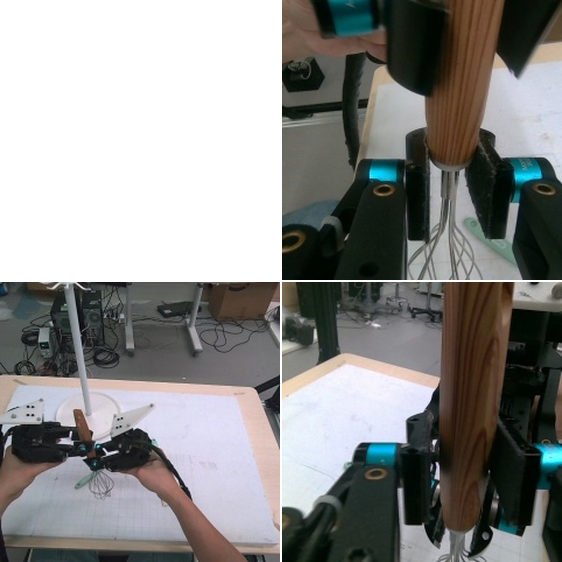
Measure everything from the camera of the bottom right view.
Weighing the handle seen at (x=471, y=399) against the spot at (x=310, y=340) for camera distance, the nearer is the handle seen at (x=471, y=399).
The camera sees the spot at (x=351, y=414) at a depth of 491 mm.
From the camera's viewpoint, the farther of the spot at (x=287, y=303) and the spot at (x=317, y=429) is the spot at (x=287, y=303).
From the look of it, the spot at (x=372, y=352) is 2339 mm from the camera.
